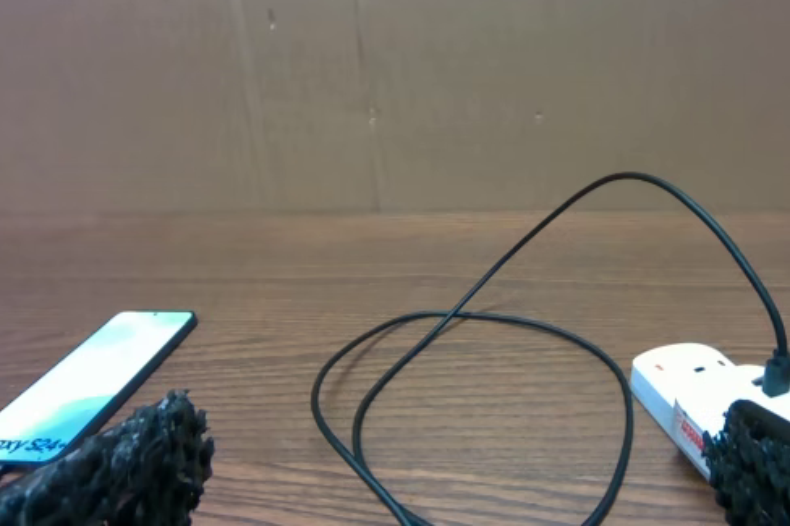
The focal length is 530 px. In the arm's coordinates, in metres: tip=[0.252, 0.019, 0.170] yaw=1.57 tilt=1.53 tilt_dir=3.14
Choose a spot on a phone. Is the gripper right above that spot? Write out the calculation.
Phone: at (75, 397)
Going straight down, the gripper lands: below the image
Gap right in the image ≈ -0.281 m
Gap up in the image ≈ 0.200 m
Image right, in the arm's axes = (cos(yaw), sin(yaw)) = (cos(1.57), sin(1.57)) = (0.001, 1.000)
Image up, in the arm's axes = (-sin(yaw), cos(yaw)) = (-1.000, 0.001)
Move = gap right × image right + gap up × image up = -0.281 × (0.001, 1.000) + 0.200 × (-1.000, 0.001) = (-0.200, -0.281) m
Target = tip + move = (0.252, 0.019) + (-0.200, -0.281) = (0.052, -0.262) m
Length of the move = √((-0.200)² + (-0.281)²) = 0.345 m
Lined up (within 0.02 m)? 0.345 ≥ 0.02, so no
